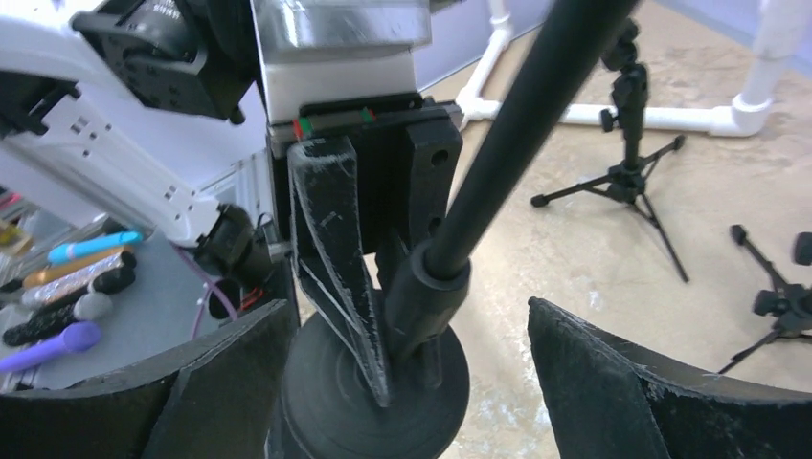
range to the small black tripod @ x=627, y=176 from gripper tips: 0.369 m
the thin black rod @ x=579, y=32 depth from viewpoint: 0.062 m
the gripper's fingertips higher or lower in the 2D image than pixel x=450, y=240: lower
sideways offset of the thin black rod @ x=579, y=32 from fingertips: 0.027 m right
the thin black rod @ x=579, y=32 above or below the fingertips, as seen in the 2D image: above
